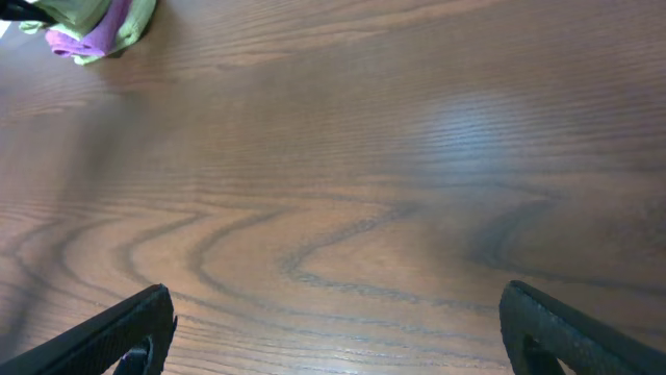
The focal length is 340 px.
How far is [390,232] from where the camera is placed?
0.239 metres

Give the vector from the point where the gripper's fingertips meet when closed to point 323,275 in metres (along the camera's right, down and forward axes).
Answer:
(-0.005, 0.030, 0.150)

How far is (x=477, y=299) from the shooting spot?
0.662ft

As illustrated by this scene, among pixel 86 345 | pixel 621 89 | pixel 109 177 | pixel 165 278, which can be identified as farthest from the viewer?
pixel 109 177

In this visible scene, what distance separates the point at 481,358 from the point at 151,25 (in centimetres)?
59.3

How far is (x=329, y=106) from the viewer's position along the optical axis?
30.8 cm

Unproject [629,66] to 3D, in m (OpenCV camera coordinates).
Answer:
(0.198, -0.079, 0.222)

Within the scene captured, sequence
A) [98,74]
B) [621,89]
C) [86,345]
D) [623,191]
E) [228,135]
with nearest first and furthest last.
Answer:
[86,345]
[623,191]
[621,89]
[228,135]
[98,74]

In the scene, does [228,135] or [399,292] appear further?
[228,135]

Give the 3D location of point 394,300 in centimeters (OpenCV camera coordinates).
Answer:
(4.2, 7.5, 22.0)

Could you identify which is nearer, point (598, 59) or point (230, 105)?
point (598, 59)

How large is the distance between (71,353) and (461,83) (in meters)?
0.276

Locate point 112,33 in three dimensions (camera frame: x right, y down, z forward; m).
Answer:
(-0.325, -0.227, 0.500)

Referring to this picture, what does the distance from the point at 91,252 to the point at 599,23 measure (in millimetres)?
498

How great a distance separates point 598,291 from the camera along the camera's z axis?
0.181m

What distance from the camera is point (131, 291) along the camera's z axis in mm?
310

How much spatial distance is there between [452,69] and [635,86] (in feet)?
0.385

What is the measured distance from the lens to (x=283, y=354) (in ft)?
0.765

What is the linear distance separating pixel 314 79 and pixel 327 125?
59 mm

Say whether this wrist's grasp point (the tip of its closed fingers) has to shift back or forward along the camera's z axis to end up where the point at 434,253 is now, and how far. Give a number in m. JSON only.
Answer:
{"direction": "forward", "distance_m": 0.127}

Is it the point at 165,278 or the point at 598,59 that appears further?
the point at 165,278

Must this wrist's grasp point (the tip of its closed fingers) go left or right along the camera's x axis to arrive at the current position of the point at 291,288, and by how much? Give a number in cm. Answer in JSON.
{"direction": "left", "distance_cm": 2.8}

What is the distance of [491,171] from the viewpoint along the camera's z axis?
9.01 inches

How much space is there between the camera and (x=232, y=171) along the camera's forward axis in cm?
32.2

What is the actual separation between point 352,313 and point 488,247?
0.321ft

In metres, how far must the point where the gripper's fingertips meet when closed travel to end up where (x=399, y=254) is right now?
0.144

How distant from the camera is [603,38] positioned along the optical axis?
236 millimetres
